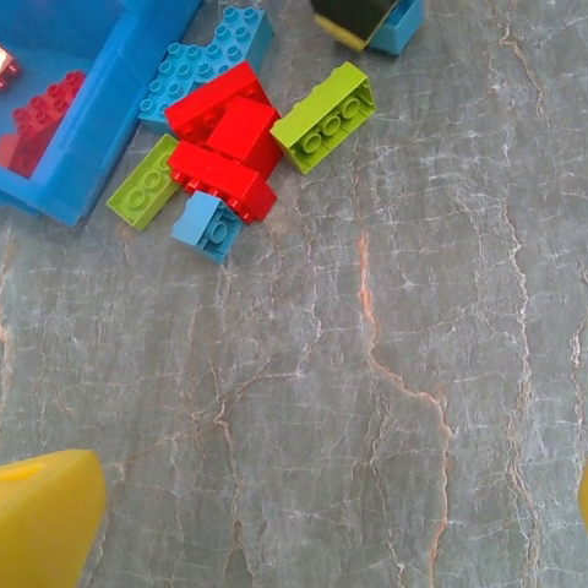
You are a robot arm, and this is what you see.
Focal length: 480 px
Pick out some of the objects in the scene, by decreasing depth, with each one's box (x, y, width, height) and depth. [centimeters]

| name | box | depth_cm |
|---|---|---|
| red toy brick | [13, 71, 72, 67] | 35.1 |
| blue toy brick | [138, 6, 135, 129] | 32.8 |
| green toy brick | [107, 135, 73, 95] | 31.9 |
| red toy brick | [164, 61, 107, 84] | 30.5 |
| green toy brick | [271, 62, 104, 112] | 29.1 |
| red toy brick | [205, 97, 78, 83] | 29.1 |
| red toy brick | [168, 142, 108, 81] | 27.9 |
| blue toy brick | [172, 192, 71, 71] | 27.8 |

